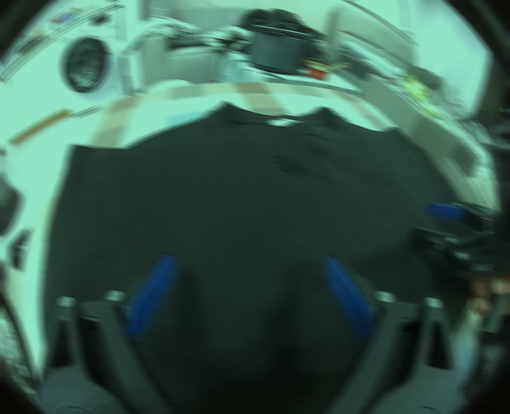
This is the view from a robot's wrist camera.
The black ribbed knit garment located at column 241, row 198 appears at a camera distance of 17 cm.
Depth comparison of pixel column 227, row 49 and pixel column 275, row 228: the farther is pixel column 227, row 49.
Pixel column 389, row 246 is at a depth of 16 cm.
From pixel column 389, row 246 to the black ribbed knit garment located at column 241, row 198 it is 16 cm.
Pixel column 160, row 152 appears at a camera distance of 20 cm.
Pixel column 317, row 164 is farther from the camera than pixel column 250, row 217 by 5 cm.
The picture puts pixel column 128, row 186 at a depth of 16 cm.
